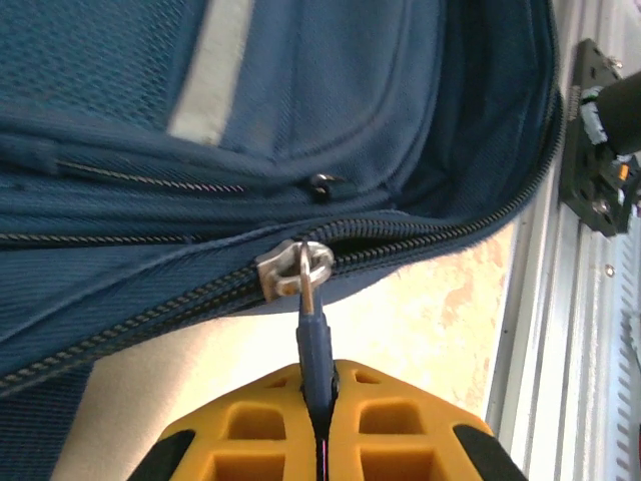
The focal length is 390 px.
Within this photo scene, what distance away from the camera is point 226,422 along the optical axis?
0.066 metres

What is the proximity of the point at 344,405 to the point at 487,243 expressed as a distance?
0.197 m

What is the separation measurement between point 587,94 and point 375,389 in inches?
14.98

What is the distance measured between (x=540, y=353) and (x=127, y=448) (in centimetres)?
23.3

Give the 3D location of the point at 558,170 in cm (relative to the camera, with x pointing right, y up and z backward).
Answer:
(19.1, 5.3, -30.6)

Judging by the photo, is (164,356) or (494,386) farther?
(494,386)

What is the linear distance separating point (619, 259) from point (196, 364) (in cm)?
35.1

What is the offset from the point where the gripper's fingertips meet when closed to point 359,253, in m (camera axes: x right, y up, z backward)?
(0.010, 0.030, -0.007)

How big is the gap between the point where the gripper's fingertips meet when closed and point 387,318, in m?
0.097

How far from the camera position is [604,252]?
1.028 ft

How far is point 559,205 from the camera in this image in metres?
0.295

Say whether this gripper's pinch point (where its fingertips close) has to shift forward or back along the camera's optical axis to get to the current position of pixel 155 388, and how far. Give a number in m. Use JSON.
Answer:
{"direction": "forward", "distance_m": 0.034}

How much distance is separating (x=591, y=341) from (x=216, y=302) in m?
0.292

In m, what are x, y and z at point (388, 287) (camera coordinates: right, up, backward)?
(0.035, -0.024, -0.189)

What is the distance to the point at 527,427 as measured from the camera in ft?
0.721

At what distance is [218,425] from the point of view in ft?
0.211

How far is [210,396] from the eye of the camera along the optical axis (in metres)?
0.136

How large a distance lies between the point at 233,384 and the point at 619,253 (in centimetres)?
34.3

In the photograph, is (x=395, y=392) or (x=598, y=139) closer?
(x=395, y=392)

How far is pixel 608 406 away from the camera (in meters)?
0.269

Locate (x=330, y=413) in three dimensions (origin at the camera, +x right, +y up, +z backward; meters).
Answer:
(0.002, -0.031, -0.068)

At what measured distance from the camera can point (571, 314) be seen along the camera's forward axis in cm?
27.0

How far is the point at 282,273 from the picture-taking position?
0.265 feet

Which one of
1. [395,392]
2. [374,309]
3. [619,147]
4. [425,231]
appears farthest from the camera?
[619,147]

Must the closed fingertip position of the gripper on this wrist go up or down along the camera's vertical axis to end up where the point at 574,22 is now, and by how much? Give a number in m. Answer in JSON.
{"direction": "up", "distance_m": 0.252}

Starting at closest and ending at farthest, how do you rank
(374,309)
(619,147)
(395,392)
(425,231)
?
1. (395,392)
2. (425,231)
3. (374,309)
4. (619,147)
